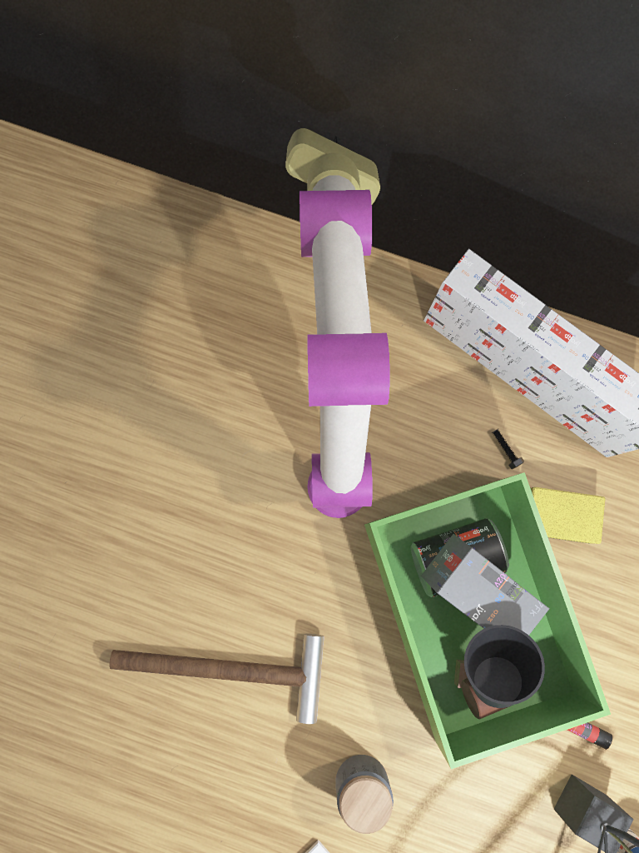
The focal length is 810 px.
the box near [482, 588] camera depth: 95.8 cm
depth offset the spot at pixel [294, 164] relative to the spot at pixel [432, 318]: -21.3 cm
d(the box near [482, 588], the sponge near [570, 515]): 19.2 cm
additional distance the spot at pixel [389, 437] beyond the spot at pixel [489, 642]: 15.8 cm
